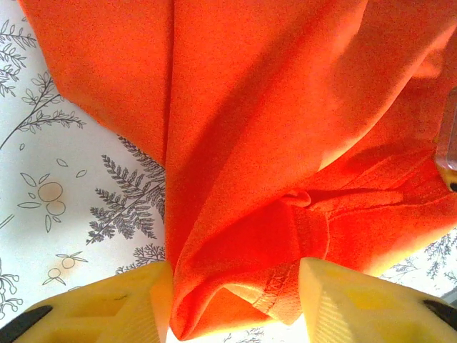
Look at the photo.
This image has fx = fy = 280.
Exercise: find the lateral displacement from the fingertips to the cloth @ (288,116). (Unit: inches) right 1.3
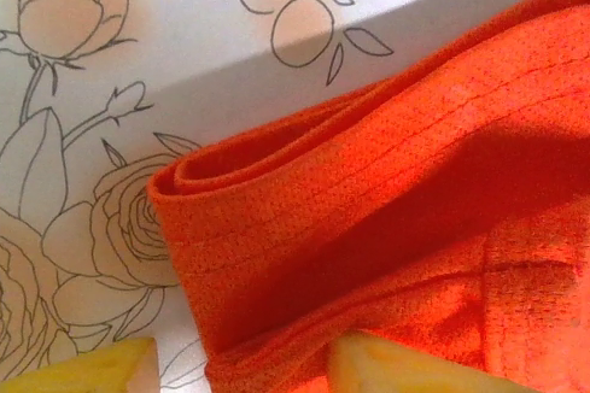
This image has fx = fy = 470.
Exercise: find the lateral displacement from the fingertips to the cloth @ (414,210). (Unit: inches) right 1.3
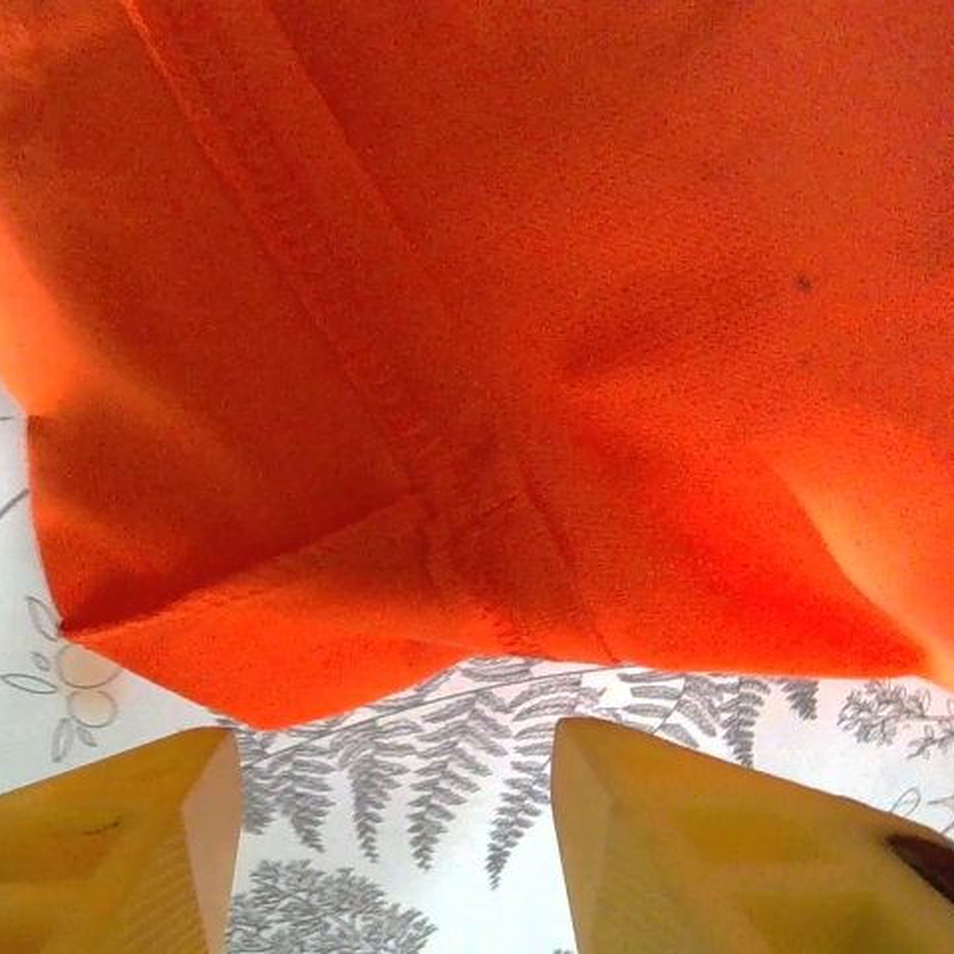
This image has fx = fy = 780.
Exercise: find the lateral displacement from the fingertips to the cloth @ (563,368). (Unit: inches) right 1.1
